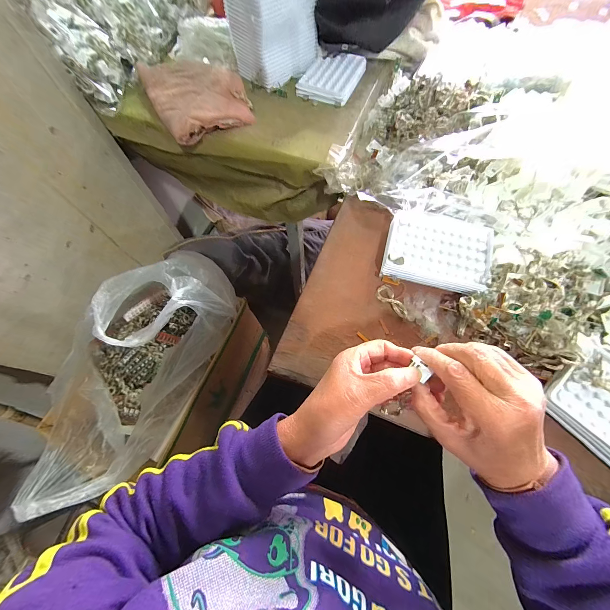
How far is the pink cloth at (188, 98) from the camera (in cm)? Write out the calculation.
Edges: (136, 67), (254, 119)
True size ≈ 22.2 cm
Apparent size = √((254 - 136)² + (119 - 67)²) = 129 px
Focal length ≈ 270 px
Distance from the camera = focal length × true size / apparent size = 270 × 22.2 / 129 = 46.5 cm
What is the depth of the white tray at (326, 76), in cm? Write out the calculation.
Edges: (298, 80), (360, 79)
True size ≈ 11.3 cm
Apparent size = √((360 - 298)² + (80 - 79)²) = 62 px
Distance from the camera = focal length × true size / apparent size = 270 × 11.3 / 62 = 49.2 cm
